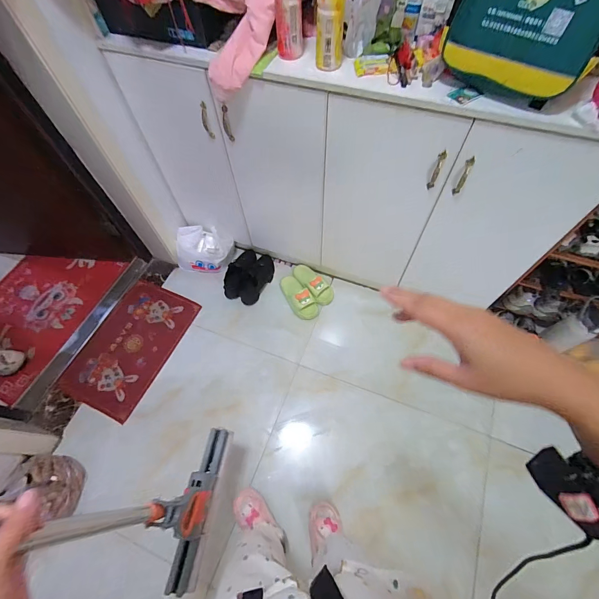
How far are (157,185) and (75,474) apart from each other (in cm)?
122.9

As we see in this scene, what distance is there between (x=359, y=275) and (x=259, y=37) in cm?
86.9

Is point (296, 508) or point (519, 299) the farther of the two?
point (519, 299)

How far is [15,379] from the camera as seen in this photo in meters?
1.491

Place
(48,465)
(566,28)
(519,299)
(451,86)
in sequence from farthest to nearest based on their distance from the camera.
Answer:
1. (519,299)
2. (48,465)
3. (451,86)
4. (566,28)

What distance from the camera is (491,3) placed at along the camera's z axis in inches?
24.22

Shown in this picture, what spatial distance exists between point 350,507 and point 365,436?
0.271 metres

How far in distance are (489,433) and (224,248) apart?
1.464 meters

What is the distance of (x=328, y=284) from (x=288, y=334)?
1.033ft

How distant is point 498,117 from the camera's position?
2.449 feet

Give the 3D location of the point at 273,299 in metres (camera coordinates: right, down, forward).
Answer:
(-0.131, 0.001, 1.598)

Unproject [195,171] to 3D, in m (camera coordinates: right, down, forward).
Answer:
(-0.478, -0.587, 1.452)

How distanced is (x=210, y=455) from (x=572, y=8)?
1.273 m

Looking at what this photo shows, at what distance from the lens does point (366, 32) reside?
0.820m

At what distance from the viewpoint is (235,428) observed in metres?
1.294

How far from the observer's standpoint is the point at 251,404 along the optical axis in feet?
4.437

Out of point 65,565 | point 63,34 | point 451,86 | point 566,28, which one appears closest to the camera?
point 566,28

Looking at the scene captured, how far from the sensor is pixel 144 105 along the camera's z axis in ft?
3.866

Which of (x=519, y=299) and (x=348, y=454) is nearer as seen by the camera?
(x=348, y=454)

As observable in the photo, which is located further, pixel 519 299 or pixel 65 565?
pixel 519 299

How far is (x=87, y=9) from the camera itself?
89.5cm

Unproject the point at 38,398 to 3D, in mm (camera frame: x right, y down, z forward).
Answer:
(-1164, 441, 1411)

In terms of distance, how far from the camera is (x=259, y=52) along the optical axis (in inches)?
32.32
